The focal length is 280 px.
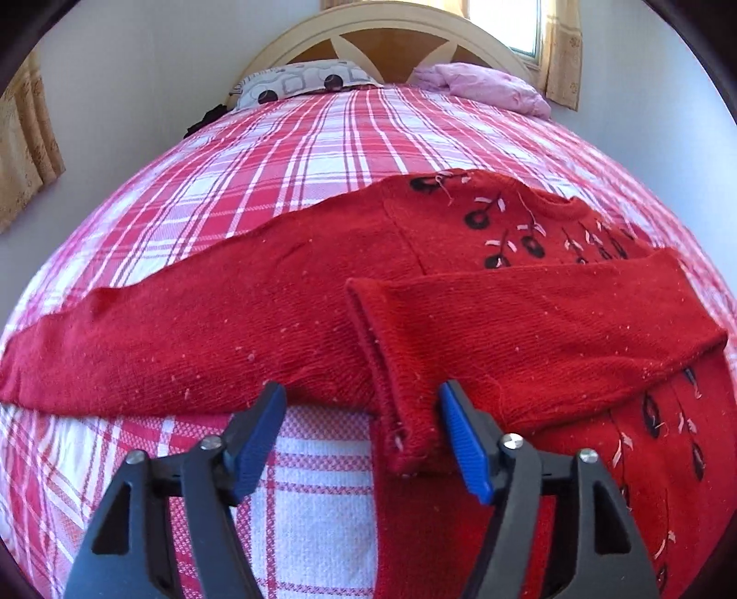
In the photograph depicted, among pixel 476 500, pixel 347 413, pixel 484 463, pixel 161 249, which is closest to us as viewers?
pixel 484 463

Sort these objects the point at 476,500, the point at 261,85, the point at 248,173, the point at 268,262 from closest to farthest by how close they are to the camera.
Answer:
1. the point at 476,500
2. the point at 268,262
3. the point at 248,173
4. the point at 261,85

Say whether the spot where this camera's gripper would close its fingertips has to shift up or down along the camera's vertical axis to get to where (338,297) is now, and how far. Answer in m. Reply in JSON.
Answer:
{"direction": "up", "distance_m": 0.043}

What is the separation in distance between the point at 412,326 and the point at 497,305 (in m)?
0.054

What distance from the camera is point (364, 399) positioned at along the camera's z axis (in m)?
0.118

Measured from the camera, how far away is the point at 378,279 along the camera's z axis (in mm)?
163

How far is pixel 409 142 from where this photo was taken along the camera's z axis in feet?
1.145

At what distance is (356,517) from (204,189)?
359mm

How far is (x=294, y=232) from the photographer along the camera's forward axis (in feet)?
0.652

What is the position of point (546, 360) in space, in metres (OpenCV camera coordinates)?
(0.096, 0.024, 0.121)

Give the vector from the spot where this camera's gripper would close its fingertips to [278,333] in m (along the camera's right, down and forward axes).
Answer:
(-0.042, -0.025, 0.009)

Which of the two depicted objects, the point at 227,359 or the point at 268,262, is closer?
the point at 227,359

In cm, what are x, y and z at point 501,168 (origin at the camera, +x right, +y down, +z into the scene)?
(19.0, -19.4, 30.8)

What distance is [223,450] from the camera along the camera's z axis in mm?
69

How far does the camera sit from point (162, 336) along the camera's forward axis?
14.0cm

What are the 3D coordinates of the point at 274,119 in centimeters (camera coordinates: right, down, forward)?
(-21.4, -48.4, 55.6)

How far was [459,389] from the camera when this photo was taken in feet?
0.333

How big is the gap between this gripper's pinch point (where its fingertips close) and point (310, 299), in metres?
0.056

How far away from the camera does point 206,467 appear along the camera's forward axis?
0.197 ft

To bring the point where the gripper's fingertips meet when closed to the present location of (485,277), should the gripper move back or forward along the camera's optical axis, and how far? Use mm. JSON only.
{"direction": "forward", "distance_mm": 25}

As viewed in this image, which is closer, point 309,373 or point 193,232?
point 309,373

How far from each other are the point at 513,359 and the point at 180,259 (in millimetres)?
249

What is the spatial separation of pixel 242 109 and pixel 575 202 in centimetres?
106.8

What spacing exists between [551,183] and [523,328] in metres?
0.304

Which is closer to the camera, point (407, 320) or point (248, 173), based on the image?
point (407, 320)

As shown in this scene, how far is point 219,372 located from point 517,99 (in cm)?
136.4

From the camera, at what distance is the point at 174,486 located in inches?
2.26
